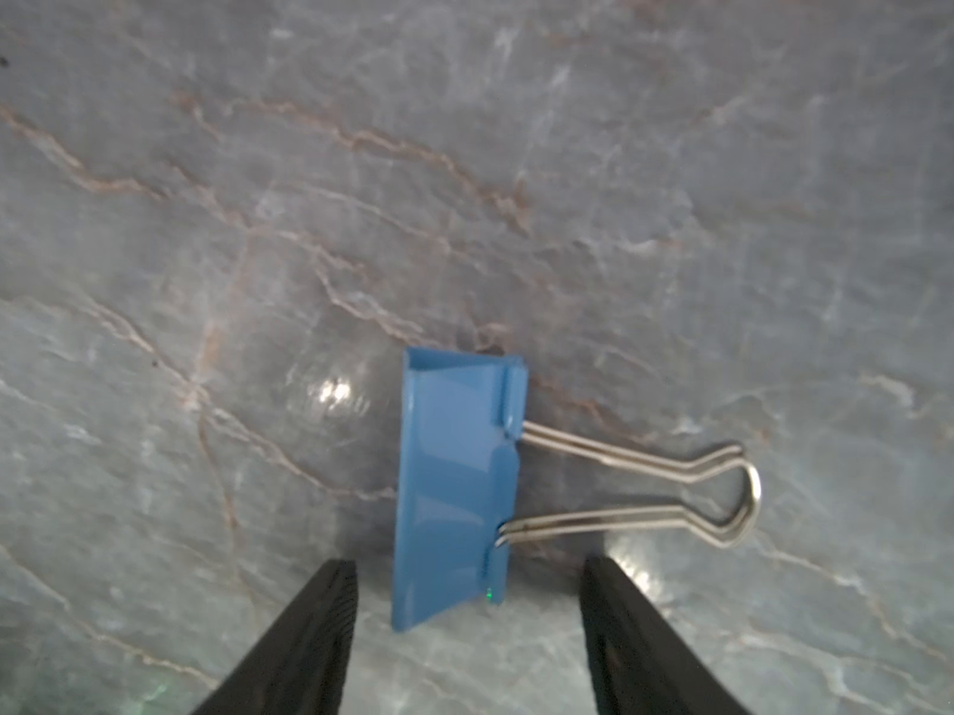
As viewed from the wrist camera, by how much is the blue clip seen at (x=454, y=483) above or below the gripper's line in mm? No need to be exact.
up: 28

